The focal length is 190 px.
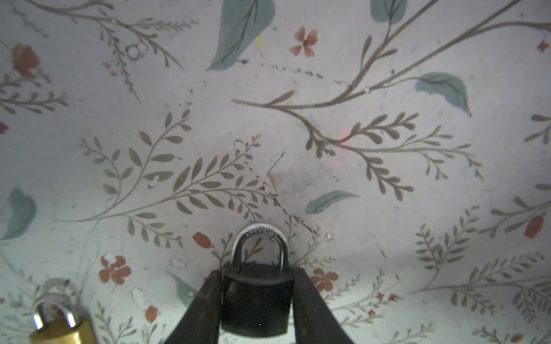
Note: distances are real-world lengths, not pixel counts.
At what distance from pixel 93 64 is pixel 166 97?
32 millimetres

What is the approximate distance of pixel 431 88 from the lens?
0.080 m

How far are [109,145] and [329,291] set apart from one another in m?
0.123

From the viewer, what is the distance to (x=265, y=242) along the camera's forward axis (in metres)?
0.093

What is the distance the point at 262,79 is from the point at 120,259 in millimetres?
105

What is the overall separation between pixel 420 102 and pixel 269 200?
76mm

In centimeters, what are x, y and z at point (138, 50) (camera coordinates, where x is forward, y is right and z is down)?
(7.9, -4.9, -4.6)

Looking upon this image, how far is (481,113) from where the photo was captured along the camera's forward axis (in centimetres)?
8.2

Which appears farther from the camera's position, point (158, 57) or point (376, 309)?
point (376, 309)

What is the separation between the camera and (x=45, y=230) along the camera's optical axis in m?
0.093

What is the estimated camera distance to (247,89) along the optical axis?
3.18 inches

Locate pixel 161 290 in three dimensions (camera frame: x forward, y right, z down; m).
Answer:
(0.099, -0.050, 0.058)

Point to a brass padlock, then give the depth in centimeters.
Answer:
[56,327], 9.6 centimeters

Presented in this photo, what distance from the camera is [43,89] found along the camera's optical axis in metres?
0.082

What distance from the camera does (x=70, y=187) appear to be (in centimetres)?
8.9

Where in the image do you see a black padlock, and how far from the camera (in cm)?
(256,300), 8.3 cm

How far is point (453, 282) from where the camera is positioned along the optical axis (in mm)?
96
